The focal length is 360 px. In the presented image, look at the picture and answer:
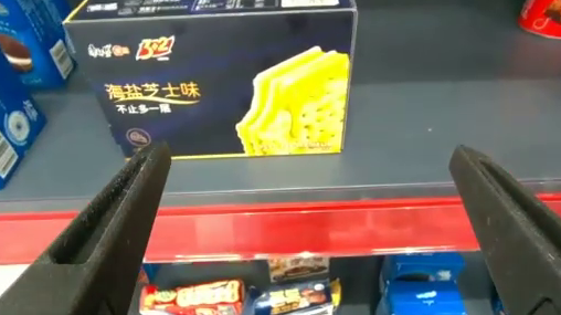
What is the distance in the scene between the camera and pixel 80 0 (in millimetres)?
421

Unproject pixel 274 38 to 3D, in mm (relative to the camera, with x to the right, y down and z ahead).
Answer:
(-3, -66, 203)

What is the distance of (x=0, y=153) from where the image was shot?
0.812ft

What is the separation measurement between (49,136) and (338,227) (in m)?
0.236

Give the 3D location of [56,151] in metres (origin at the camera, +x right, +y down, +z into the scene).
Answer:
(-0.170, -0.004, 0.273)

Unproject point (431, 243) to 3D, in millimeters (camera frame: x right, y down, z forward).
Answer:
(104, 59, 244)

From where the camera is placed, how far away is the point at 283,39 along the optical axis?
0.204 metres

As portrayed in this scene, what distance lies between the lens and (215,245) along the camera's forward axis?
0.799 ft

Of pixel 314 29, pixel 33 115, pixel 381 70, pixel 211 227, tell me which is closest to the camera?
pixel 314 29

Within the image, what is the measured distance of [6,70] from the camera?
26.0cm

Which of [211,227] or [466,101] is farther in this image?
[466,101]

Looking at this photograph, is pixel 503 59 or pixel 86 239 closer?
pixel 86 239

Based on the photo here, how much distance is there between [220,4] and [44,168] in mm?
175

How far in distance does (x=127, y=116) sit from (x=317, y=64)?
128mm

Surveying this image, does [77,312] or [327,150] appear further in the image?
[327,150]

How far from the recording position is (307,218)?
0.235 metres

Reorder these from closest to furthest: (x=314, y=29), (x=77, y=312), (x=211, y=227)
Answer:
(x=77, y=312) → (x=314, y=29) → (x=211, y=227)

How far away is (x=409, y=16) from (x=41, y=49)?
0.374m

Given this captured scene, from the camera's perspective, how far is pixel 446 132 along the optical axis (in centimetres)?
27.6

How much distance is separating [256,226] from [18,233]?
0.161 metres

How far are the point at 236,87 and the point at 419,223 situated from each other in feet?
0.486

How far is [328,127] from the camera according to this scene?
0.241 meters

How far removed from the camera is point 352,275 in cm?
60.9
